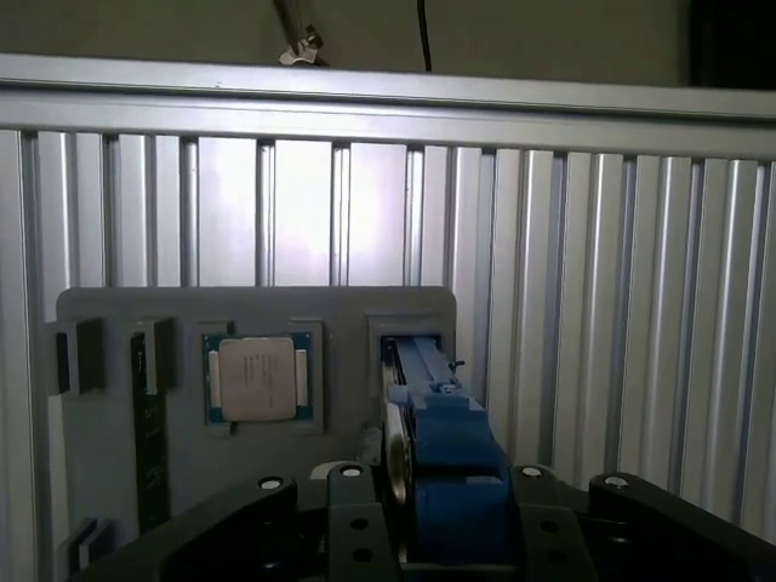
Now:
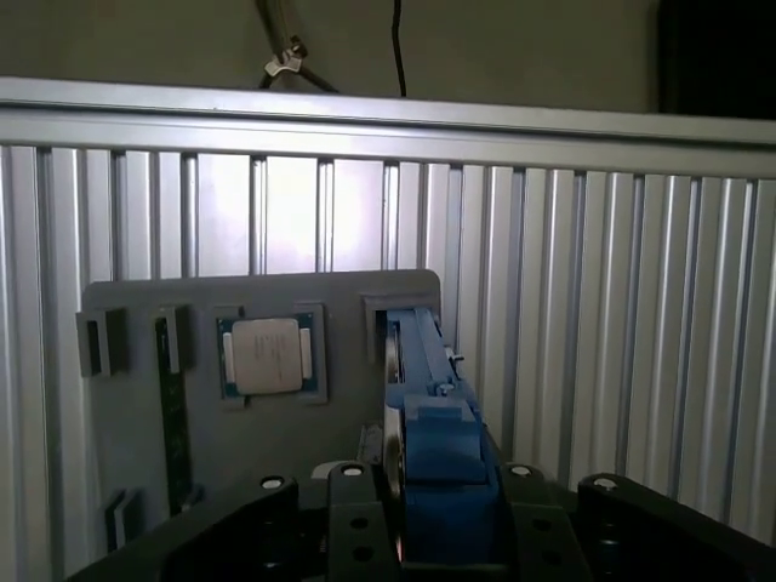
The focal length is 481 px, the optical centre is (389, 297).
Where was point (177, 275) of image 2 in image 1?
[175, 278]
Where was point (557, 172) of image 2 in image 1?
[603, 157]
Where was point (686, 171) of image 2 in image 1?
[753, 153]
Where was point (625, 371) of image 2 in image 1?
[679, 382]
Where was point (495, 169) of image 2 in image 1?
[532, 153]
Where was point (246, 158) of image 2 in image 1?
[252, 142]
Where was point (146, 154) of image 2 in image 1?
[141, 138]
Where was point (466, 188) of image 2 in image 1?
[499, 175]
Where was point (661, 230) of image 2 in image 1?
[722, 222]
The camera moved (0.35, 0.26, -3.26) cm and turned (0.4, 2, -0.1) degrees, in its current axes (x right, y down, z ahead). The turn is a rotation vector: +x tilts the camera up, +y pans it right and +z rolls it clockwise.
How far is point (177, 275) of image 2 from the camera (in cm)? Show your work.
Match in image 1: (175, 278)
Lens distortion: small
Without the rotation = (175, 278) rotated by (-0.4, -2, 0.1) degrees = (155, 281)
Parallax in x = 155 - 177 = -22 px
Pixels from centre = 155 - 389 = -234 px
Depth = (focal length * move right - pixels from centre * move ahead) / parallax = (481 * 0.35 - (-234) * (-3.26)) / (-22) = (168.35 - 762.84) / (-22) = -594.49 / (-22) = 27.0 cm
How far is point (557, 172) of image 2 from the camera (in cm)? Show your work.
Match in image 1: (603, 157)
Lens distortion: small
Without the rotation = (603, 157) rotated by (-0.4, -2, 0.1) degrees = (583, 163)
Parallax in x = 583 - 557 = 26 px
Pixels from centre = 583 - 389 = 194 px
Depth = (focal length * move right - pixels from centre * move ahead) / parallax = (481 * 0.35 - 194 * (-3.26)) / 26 = (168.35 - (-632.44)) / 26 = 800.79 / 26 = 30.8 cm
